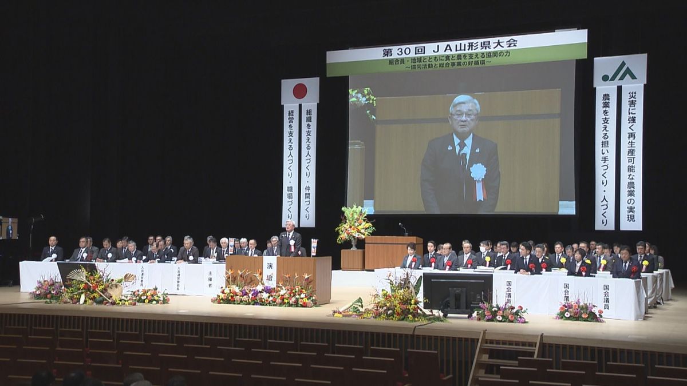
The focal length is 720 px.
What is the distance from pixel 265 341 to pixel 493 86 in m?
8.16

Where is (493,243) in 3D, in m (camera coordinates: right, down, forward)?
(3.08, 1.04, 14.91)

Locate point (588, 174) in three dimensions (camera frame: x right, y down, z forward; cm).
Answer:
(471, -35, 1393)

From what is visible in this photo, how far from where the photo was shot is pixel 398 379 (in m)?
5.07

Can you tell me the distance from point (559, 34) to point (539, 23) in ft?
1.58

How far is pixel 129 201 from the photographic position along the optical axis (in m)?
15.5

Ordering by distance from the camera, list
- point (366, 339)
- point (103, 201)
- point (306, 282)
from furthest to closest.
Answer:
1. point (103, 201)
2. point (306, 282)
3. point (366, 339)

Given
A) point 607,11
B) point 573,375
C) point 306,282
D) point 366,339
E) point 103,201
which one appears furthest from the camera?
point 103,201

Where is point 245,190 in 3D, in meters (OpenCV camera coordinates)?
(-2.26, -0.05, 16.67)

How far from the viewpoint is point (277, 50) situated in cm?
1617

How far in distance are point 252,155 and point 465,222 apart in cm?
510

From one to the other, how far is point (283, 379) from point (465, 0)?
9.39 m

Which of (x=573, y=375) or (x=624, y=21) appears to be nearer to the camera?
(x=573, y=375)

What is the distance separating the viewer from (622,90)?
13195 mm

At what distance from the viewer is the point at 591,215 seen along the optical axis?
1391cm

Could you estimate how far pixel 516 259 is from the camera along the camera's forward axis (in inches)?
418

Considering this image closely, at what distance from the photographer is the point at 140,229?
51.2ft

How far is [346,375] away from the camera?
4730 mm

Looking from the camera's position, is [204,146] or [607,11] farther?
[204,146]

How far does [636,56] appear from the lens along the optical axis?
514 inches

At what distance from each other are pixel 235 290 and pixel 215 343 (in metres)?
4.11

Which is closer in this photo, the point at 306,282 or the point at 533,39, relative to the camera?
the point at 306,282

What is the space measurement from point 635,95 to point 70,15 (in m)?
10.5
